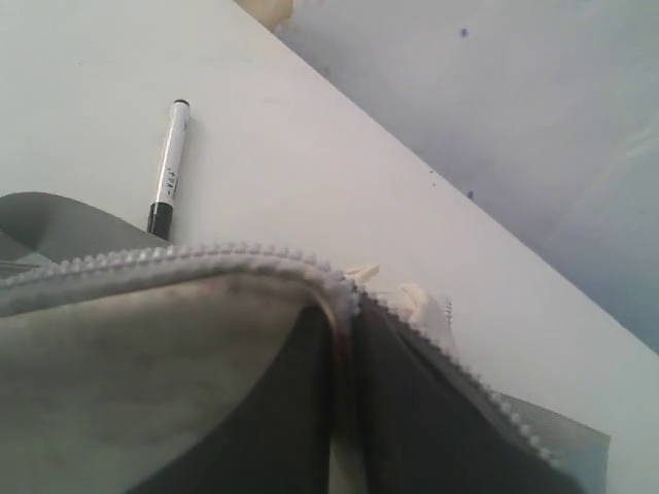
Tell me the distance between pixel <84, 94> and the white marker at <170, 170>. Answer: Roughly 98 mm
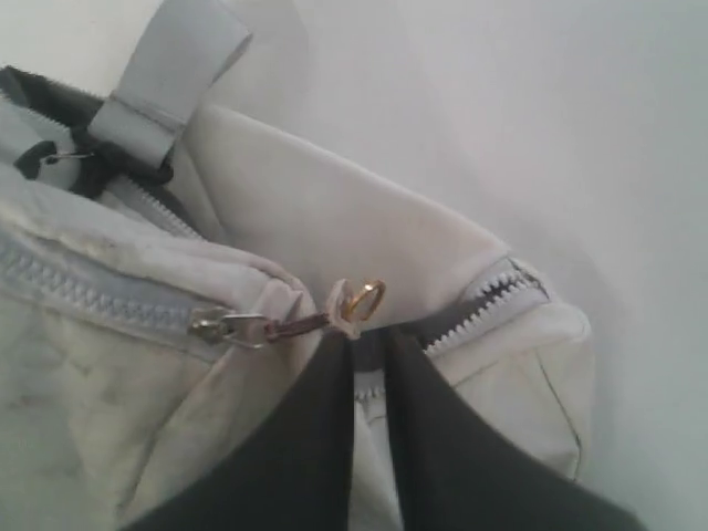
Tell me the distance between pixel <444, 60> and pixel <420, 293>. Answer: Roughly 108 mm
